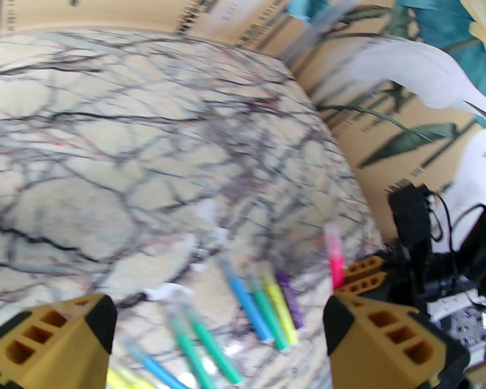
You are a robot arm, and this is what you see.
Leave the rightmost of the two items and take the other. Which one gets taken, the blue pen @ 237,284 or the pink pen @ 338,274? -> The blue pen.
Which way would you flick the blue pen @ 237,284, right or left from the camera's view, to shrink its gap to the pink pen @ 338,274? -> Right.
